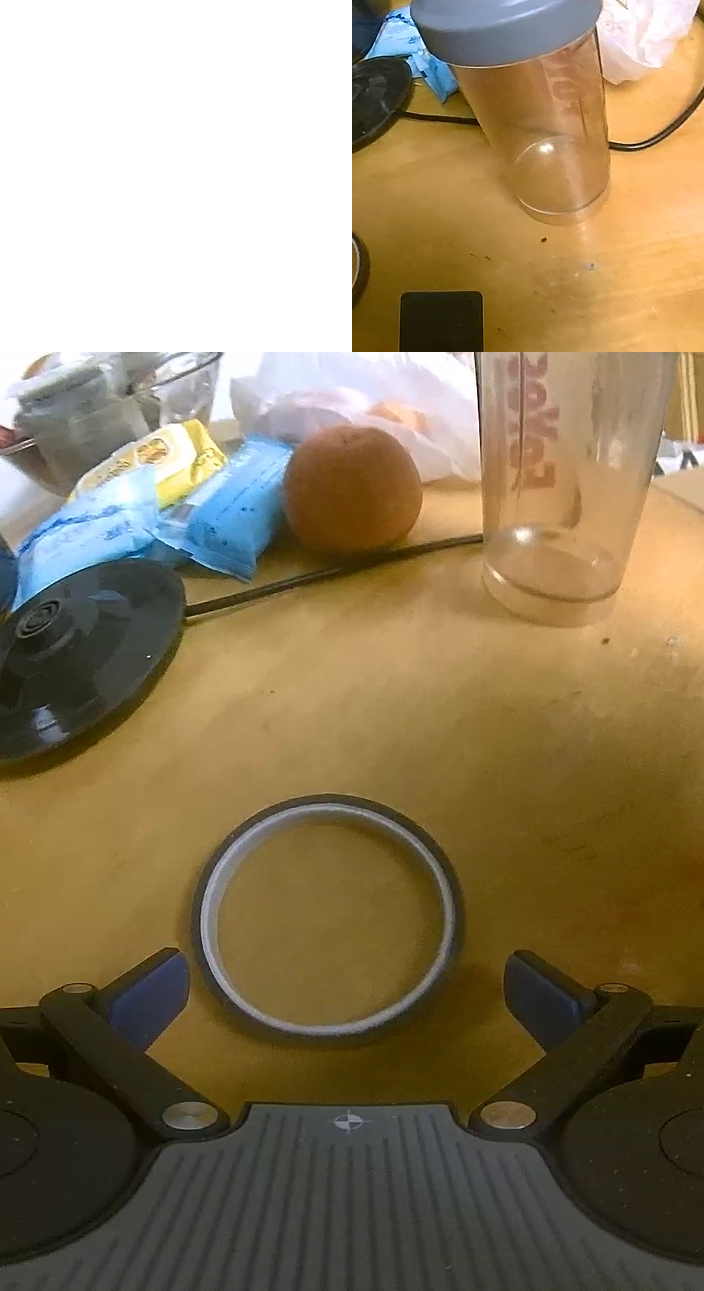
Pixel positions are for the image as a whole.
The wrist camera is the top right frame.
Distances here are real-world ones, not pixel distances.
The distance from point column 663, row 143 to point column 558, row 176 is twelve centimetres.
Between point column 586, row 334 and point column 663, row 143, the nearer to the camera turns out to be point column 586, row 334.
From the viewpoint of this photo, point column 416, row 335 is thirteen centimetres away.
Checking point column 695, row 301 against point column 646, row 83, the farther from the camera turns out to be point column 646, row 83.
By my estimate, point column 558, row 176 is twenty-six centimetres from the camera.
